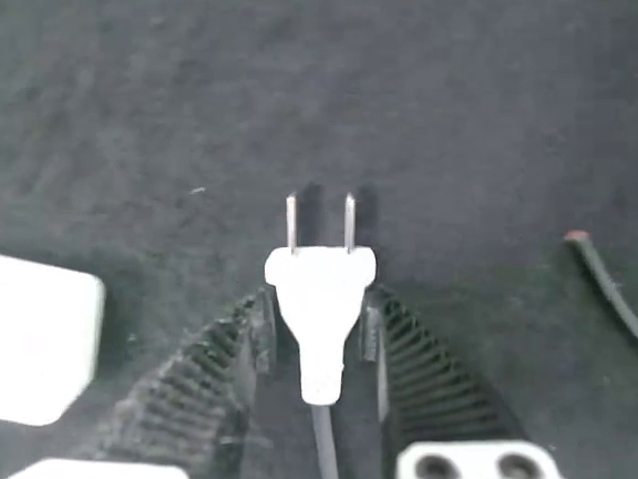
lens-to-plug seen at [318, 282] distance: 4.6 inches.
deeper of the point at [476, 189] and the point at [626, 455]: The point at [626, 455].
sensor-to-point at [546, 231] distance: 4.8 inches.
camera range to the point at [38, 101]: 4.3 inches.
the plug seen at [318, 282] distance from the point at [547, 184]: 2.3 inches.
the point at [299, 425] → the point at [626, 455] length: 3.6 inches.
line length the point at [38, 101] to the point at [155, 10]: 1.3 inches.
